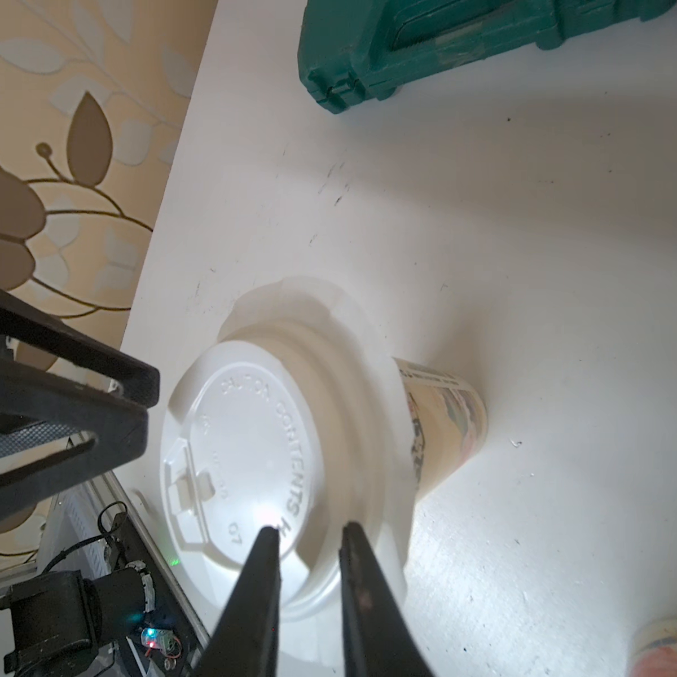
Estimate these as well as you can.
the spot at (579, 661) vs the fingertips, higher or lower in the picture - lower
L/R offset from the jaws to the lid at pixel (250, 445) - 0.016 meters to the left
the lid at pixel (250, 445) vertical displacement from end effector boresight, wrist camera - 0.007 meters up
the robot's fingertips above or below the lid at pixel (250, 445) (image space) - below
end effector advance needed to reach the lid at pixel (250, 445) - 0.026 meters
